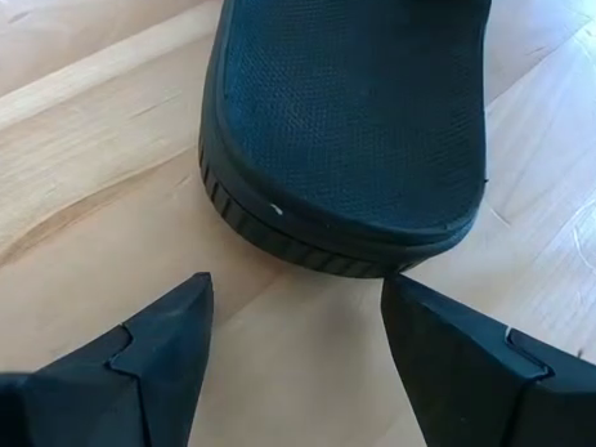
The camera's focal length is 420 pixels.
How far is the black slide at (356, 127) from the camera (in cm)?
11.6
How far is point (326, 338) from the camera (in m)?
0.114
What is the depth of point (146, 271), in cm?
11.2
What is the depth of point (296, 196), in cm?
9.6
